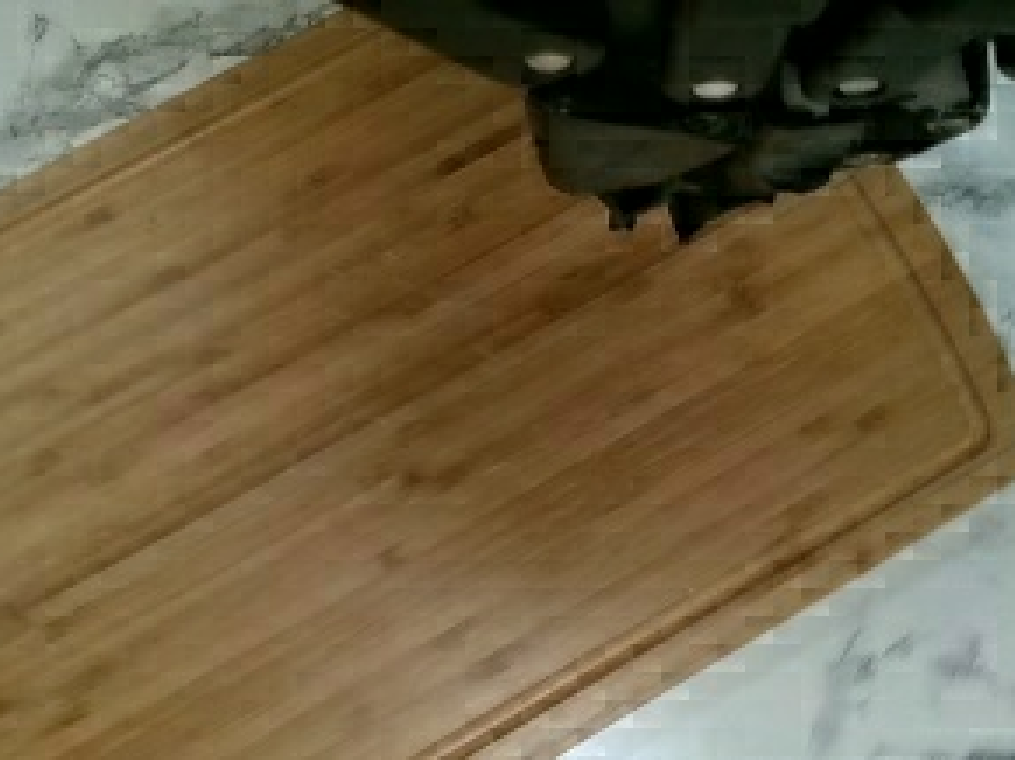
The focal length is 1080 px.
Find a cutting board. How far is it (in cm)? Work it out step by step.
Location: (323, 464)
Endpoints: (205, 84), (554, 756)
Size in pixels = sqrt((554 - 205)**2 + (756 - 84)**2) = 757 px
Real size ~ 29.4 cm
Depth = focal length * real size / size in pixels = 1080 * 29.4 / 757 = 41.9 cm
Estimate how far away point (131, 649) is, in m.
0.39
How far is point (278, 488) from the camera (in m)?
0.40
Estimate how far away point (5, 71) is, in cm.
46.8
